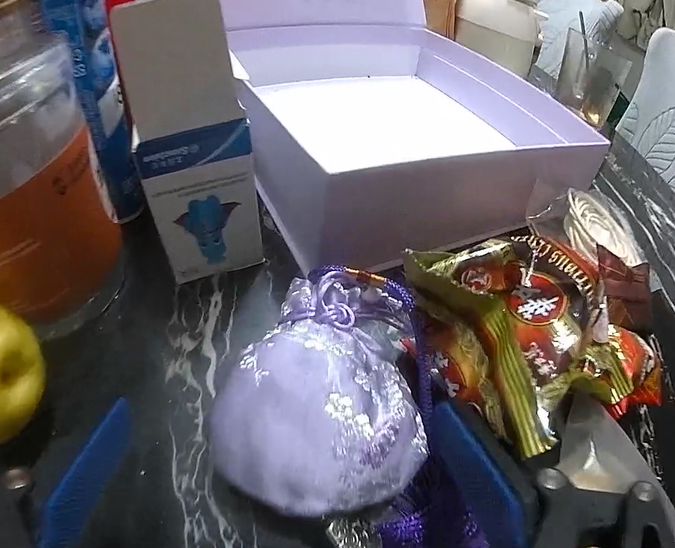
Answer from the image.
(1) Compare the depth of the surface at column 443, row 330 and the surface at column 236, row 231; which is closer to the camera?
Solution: the surface at column 443, row 330
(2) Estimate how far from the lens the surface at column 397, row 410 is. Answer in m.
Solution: 0.104 m
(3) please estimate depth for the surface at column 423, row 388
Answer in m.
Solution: 0.110 m
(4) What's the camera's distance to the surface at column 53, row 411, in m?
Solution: 0.111 m
